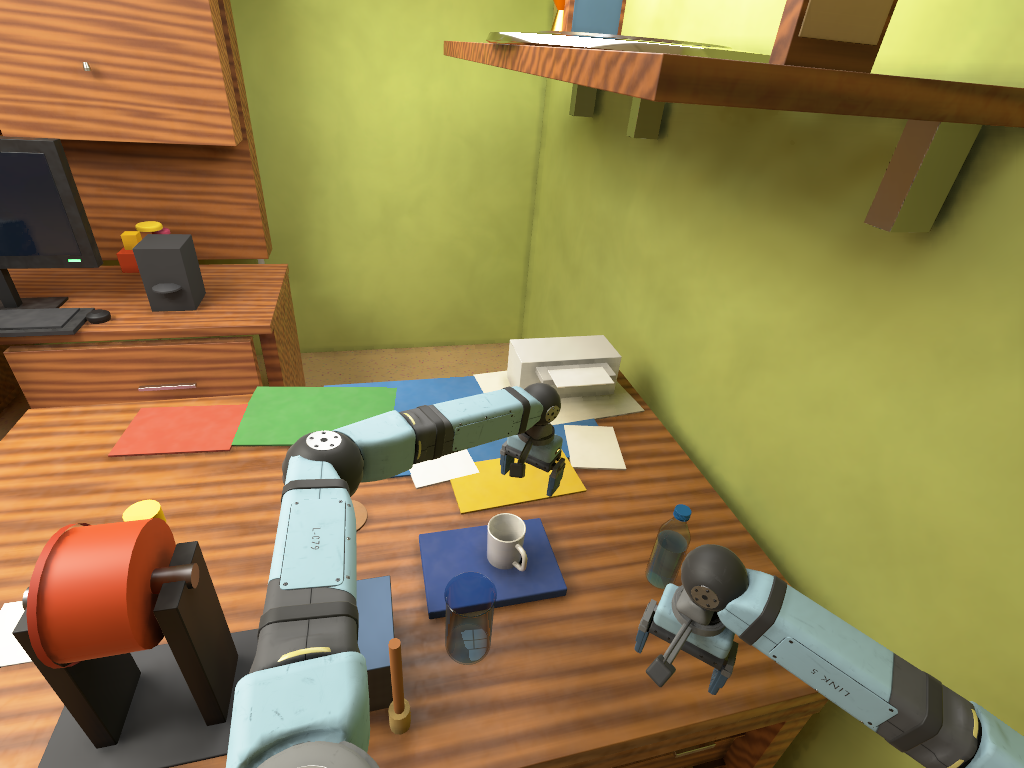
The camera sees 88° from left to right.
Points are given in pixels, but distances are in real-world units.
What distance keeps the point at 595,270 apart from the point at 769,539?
1.400 m

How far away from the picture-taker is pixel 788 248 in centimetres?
129.4

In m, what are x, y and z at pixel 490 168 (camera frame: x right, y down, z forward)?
(-0.124, -1.246, 3.045)

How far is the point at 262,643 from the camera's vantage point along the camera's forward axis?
44.3 cm

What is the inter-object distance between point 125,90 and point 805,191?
2.463 m

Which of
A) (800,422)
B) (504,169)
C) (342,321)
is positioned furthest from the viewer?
(342,321)

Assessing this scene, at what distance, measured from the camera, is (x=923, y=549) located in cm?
101.8

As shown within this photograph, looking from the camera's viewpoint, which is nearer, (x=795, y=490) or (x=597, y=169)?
(x=795, y=490)

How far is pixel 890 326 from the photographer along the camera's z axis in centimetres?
105.2

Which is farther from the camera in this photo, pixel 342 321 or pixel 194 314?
pixel 342 321

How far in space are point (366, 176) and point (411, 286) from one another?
69.0cm

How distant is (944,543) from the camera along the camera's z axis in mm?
978

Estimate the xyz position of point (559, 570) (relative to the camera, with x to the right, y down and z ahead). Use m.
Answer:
(0.106, 0.418, 1.180)

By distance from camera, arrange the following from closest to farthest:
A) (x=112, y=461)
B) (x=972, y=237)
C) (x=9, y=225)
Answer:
(x=972, y=237) → (x=112, y=461) → (x=9, y=225)

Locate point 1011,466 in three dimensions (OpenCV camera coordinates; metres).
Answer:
(0.821, 0.136, 0.865)

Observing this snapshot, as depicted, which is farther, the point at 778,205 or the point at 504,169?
the point at 504,169

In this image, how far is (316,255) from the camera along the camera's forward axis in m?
3.070

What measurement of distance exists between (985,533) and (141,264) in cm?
259.7

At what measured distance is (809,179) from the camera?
1.219m

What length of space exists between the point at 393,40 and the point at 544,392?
97.91 inches

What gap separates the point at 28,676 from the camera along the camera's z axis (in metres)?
0.932

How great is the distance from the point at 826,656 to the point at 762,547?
97.7 cm

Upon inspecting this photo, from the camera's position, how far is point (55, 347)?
1953 mm
